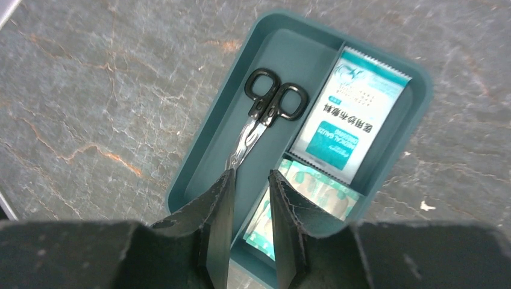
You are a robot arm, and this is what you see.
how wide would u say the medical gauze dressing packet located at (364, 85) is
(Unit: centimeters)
5.7 cm

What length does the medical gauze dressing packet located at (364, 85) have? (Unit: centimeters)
10.2 cm

